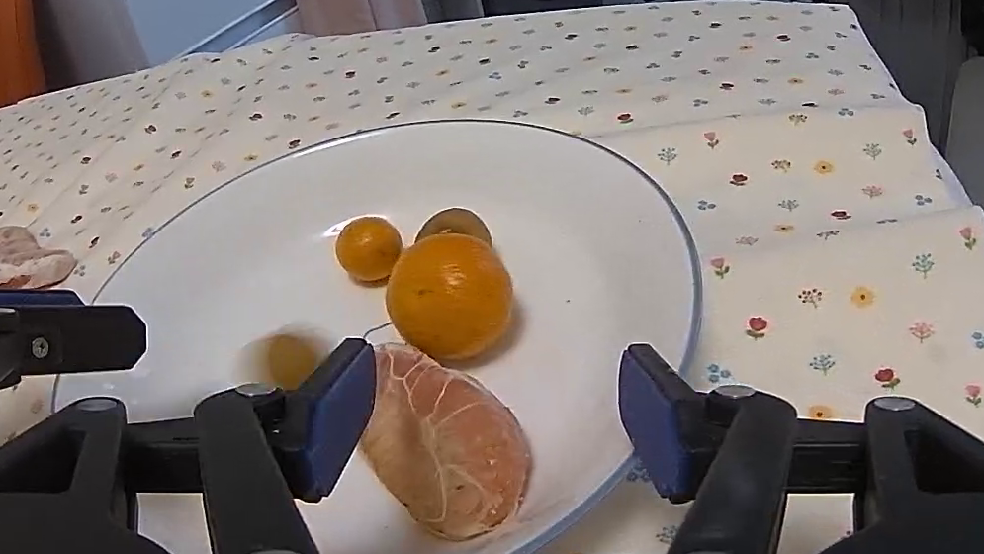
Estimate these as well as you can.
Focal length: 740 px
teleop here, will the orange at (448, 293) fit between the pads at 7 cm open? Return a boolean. true
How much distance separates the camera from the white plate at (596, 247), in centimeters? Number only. 23.7
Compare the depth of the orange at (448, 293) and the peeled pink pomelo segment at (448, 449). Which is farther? orange
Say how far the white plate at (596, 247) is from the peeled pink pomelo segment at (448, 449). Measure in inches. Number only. 4.3
